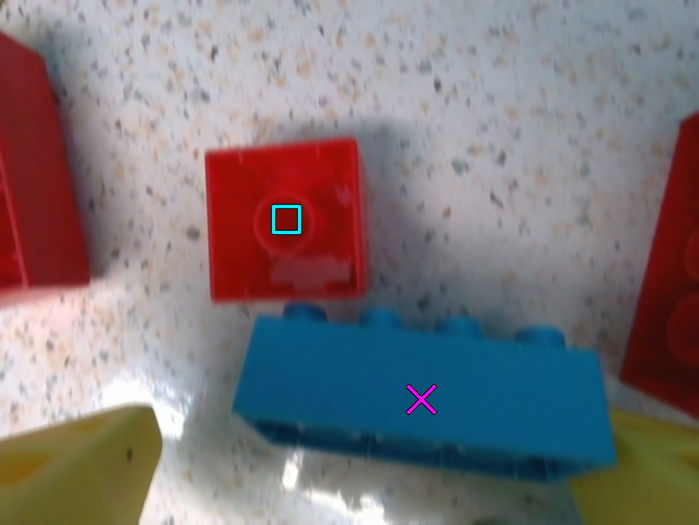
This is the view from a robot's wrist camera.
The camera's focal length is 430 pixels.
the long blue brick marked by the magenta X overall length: 6.3 centimeters
